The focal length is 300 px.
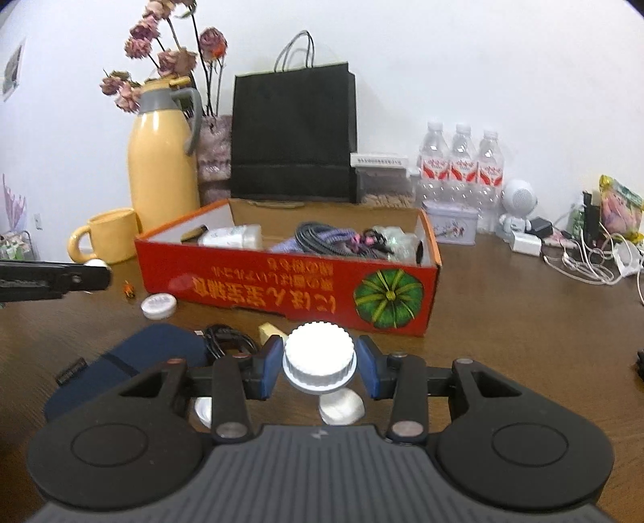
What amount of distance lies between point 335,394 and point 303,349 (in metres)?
0.06

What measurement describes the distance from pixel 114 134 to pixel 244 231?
765 millimetres

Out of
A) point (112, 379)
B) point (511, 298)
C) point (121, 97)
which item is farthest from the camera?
point (121, 97)

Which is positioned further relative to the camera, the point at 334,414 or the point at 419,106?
the point at 419,106

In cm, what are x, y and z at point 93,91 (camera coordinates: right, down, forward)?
(-80.7, -63.3, 68.8)

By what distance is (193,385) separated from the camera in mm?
87

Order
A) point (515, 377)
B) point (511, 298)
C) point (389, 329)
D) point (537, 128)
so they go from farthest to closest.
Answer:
point (537, 128), point (511, 298), point (389, 329), point (515, 377)

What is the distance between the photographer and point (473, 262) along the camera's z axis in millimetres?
426

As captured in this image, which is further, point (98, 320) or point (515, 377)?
point (98, 320)

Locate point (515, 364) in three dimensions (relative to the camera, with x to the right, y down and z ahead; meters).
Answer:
(0.166, 0.081, 0.210)

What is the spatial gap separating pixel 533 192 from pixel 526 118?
0.17 metres

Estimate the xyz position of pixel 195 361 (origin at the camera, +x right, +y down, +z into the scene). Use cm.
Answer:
(-9.1, 6.6, 19.6)

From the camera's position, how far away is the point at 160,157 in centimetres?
44.0

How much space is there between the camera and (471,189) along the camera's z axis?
1.771 ft

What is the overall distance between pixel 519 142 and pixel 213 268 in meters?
0.65

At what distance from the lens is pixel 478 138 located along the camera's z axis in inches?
21.09

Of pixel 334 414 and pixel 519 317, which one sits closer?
pixel 334 414

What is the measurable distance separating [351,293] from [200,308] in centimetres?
16.1

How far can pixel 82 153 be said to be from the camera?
2.605ft

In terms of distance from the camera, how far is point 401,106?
55.5cm

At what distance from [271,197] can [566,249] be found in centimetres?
64.9

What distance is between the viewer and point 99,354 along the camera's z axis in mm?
214

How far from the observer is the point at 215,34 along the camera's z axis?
1.342 ft
